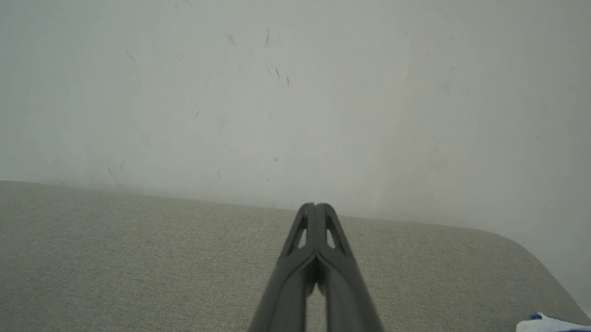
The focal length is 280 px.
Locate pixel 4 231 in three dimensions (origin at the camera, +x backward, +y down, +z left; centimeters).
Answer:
(-38.3, 8.7, 38.5)

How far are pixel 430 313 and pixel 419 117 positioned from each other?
0.307 m

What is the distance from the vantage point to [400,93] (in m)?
0.451

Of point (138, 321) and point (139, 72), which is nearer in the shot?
point (138, 321)

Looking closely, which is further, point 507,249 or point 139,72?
point 139,72

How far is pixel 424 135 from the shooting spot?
47.3 cm

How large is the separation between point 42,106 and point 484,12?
835mm

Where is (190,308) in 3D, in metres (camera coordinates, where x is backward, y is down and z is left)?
(-0.280, 0.140, 0.103)

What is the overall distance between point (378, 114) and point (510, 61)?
208mm

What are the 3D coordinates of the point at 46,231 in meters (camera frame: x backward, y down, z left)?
(-0.388, 0.088, 0.331)

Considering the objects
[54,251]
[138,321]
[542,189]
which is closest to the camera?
[138,321]

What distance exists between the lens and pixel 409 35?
1.353 feet

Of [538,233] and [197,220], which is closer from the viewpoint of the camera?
[197,220]

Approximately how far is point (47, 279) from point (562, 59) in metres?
0.719

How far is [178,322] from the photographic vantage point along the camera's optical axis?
0.265m

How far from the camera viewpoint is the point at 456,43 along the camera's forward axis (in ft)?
1.324

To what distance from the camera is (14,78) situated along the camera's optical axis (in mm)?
599

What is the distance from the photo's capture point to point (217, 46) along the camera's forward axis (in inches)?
18.98

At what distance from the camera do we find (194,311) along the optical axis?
0.276 m

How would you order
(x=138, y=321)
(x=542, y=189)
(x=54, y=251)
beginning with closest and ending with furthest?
(x=138, y=321) → (x=54, y=251) → (x=542, y=189)

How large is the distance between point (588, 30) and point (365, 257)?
45.1 centimetres

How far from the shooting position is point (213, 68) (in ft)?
1.645

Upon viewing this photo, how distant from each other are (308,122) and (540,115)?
0.379 m
